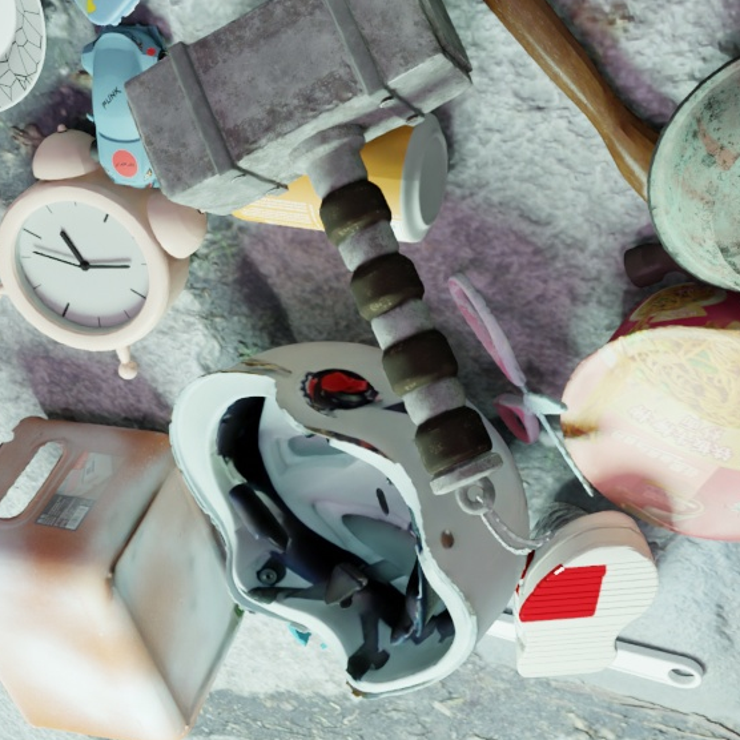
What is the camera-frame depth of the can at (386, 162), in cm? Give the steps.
Opposite edges: (239, 219), (437, 117)
Real span across the line of sight ≈ 13.7 cm
Span in pixels = sqrt((437 - 239)^2 + (219 - 117)^2) = 223 px
Focal length ≈ 1220 px
Distance = focal length * real span / span in pixels = 1220 * 13.7 / 223 = 75.0 cm
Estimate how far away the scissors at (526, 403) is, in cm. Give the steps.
Opposite edges: (452, 297), (595, 490)
Real span across the line of sight ≈ 15.7 cm
Span in pixels = sqrt((595 - 452)^2 + (490 - 297)^2) = 240 px
Distance = focal length * real span / span in pixels = 1220 * 15.7 / 240 = 79.8 cm
